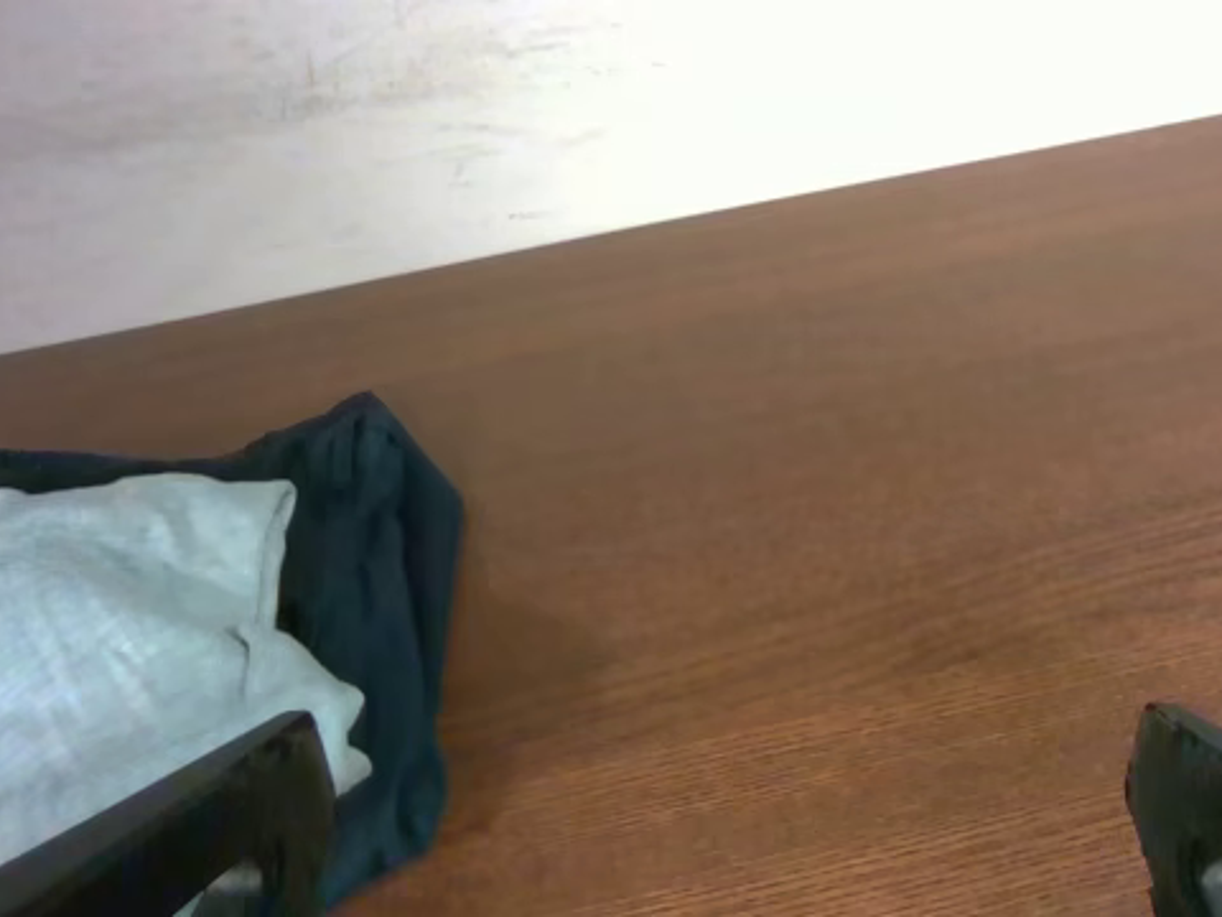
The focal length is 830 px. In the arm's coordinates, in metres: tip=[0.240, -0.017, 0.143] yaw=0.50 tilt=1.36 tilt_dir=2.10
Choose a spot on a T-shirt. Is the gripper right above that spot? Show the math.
T-shirt: pixel (72, 635)
Going straight down, the gripper lands: below the picture
Error right in the picture ≈ -0.184 m
Error up in the picture ≈ 0.085 m
Picture right, in the arm's axes = (cos(yaw), sin(yaw)) = (cos(0.50), sin(0.50)) = (0.878, 0.479)
Picture up, in the arm's axes = (-sin(yaw), cos(yaw)) = (-0.479, 0.878)
Move = error right · picture right + error up · picture up = -0.184 · (0.878, 0.479) + 0.085 · (-0.479, 0.878) = (-0.202, -0.014) m
New position = tip + move = (0.240, -0.017) + (-0.202, -0.014) = (0.038, -0.031) m
Length of the move = √((-0.202)² + (-0.014)²) = 0.202 m
Lined up (within 0.02 m)? 0.202 ≥ 0.02, so no
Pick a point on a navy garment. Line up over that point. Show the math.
Navy garment: pixel (393, 587)
Going straight down, the gripper lands: below the picture
Error right in the picture ≈ -0.140 m
Error up in the picture ≈ 0.149 m
Picture right, in the arm's axes = (cos(yaw), sin(yaw)) = (cos(0.50), sin(0.50)) = (0.878, 0.479)
Picture up, in the arm's axes = (-sin(yaw), cos(yaw)) = (-0.479, 0.878)
Move = error right · picture right + error up · picture up = -0.140 · (0.878, 0.479) + 0.149 · (-0.479, 0.878) = (-0.194, 0.064) m
New position = tip + move = (0.240, -0.017) + (-0.194, 0.064) = (0.046, 0.047) m
Length of the move = √((-0.194)² + 0.064²) = 0.204 m
Lined up before moving (within 0.02 m)? 0.204 ≥ 0.02, so no
